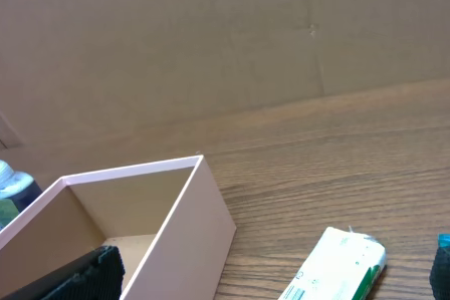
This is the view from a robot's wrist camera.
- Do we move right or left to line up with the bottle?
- Left.
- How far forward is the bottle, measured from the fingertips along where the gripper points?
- Around 26.7 centimetres.
